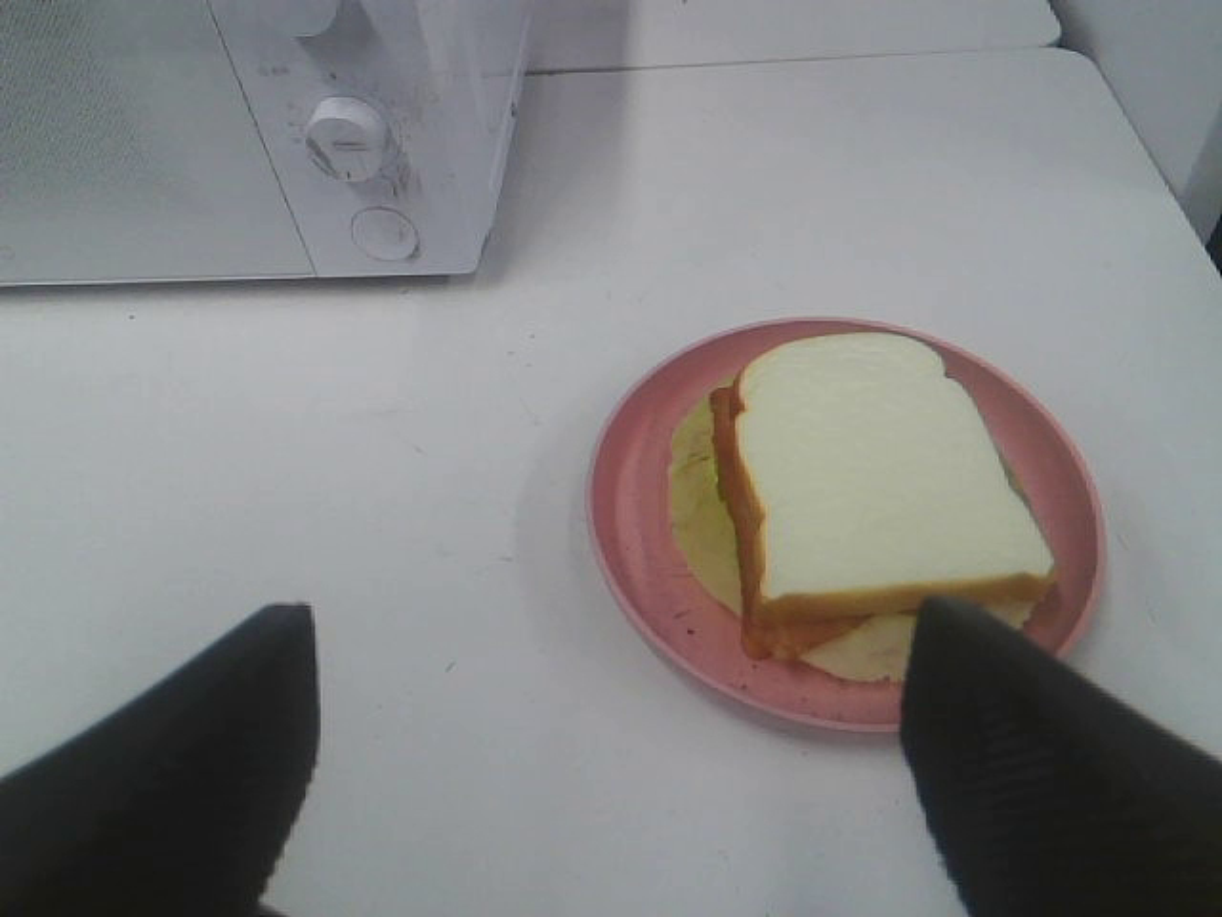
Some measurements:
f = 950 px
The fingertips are 0.246 meters off the counter.
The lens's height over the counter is 0.357 meters.
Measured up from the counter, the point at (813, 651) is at 0.019 meters.
